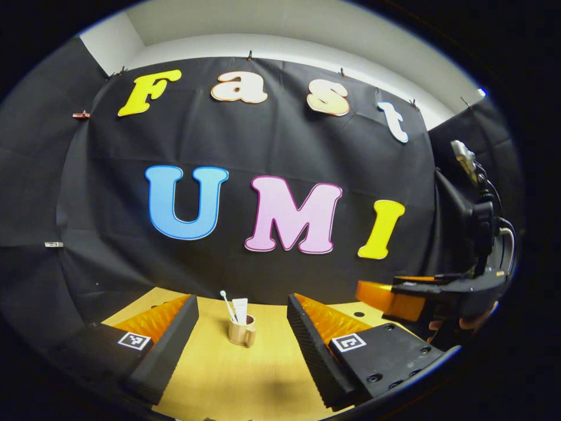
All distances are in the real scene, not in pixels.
Q: what is distance between the spot at pixel 345,169 and the spot at pixel 373,200
A: 0.200 metres
Q: Is the spot at pixel 345,169 more than 0.5 metres from where the picture was taken? Yes or no?
A: Yes
Q: What's the depth of the spot at pixel 373,200 in this frame?
A: 0.772 metres
